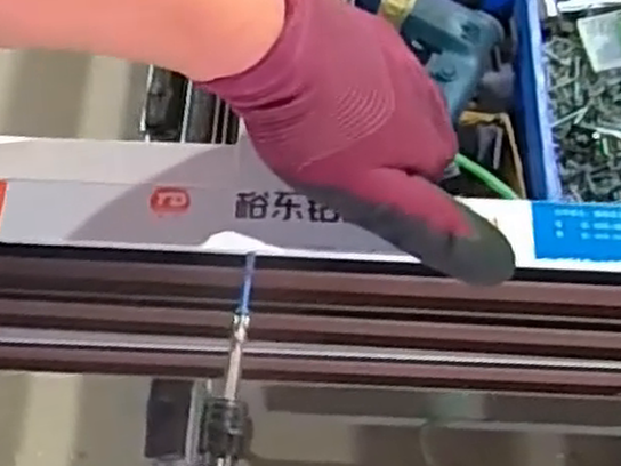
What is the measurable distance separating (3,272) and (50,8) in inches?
7.10

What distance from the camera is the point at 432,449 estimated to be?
1370 mm

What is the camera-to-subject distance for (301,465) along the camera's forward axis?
1369 millimetres

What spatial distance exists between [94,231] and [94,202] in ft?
0.04

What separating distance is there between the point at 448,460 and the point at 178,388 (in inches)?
34.78

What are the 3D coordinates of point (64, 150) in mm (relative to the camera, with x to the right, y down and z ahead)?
(-110, -37, 400)

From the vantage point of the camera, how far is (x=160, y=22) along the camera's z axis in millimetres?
314

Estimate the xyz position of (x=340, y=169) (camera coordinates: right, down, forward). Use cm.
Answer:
(1.2, -2.5, 36.2)

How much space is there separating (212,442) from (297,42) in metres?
0.16

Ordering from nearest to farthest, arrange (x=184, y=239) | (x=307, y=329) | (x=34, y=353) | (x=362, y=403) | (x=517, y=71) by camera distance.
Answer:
(x=184, y=239) < (x=307, y=329) < (x=34, y=353) < (x=517, y=71) < (x=362, y=403)

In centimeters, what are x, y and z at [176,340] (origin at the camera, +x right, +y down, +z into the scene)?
(-7.5, 6.0, 50.8)

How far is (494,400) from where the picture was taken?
1.20m

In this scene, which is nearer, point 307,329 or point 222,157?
point 222,157

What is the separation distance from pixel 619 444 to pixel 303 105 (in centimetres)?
117.5

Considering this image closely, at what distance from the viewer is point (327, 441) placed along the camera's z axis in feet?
4.51

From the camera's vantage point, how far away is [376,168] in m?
0.36

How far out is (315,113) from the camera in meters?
0.36

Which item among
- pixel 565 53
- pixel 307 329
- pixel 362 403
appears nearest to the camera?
pixel 307 329

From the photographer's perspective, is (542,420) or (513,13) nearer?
(513,13)

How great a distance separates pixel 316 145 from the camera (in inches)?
14.20

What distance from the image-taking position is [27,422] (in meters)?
1.39

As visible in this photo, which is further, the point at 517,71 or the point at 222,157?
the point at 517,71

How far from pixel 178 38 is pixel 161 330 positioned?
220 mm
